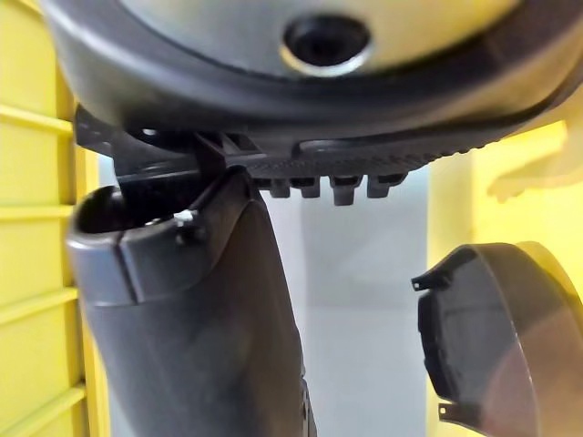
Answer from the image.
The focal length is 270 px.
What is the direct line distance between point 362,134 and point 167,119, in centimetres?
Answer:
Measured in 3D, the distance from point 362,134 to point 167,119 is 4.4 cm.
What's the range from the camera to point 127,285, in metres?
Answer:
Looking through the camera, point 127,285 is about 0.052 m away.
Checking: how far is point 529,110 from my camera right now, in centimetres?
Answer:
The camera sees point 529,110 at a depth of 5.8 cm.
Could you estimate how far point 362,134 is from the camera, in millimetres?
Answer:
In this image, the depth of point 362,134 is roughly 64 mm.
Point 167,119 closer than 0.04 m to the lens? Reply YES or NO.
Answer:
NO
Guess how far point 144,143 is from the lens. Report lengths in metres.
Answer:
In this image, the depth of point 144,143 is roughly 0.066 m.
